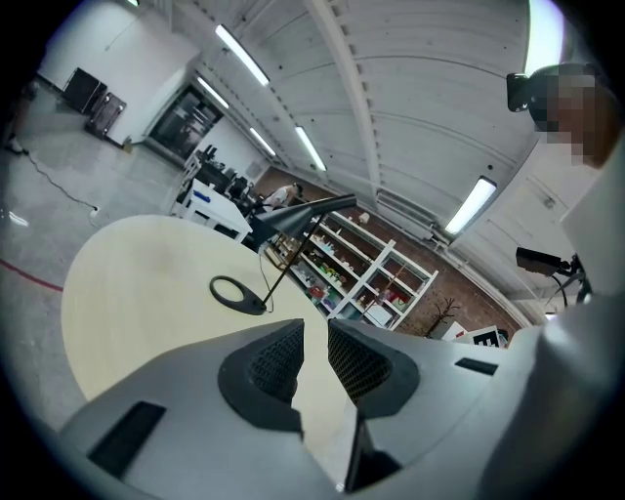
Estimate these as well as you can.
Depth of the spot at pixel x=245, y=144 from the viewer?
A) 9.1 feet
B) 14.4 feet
B

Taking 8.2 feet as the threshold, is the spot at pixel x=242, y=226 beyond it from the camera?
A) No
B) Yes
A

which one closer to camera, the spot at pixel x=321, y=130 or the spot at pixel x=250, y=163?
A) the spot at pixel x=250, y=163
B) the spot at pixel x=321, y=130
B

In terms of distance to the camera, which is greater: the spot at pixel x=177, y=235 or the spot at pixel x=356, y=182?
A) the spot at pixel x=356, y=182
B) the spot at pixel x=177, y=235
A

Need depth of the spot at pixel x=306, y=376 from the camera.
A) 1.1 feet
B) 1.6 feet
A

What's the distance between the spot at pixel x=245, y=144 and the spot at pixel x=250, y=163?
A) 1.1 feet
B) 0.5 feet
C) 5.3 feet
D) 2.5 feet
D

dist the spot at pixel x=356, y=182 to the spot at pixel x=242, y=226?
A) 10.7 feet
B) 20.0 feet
A

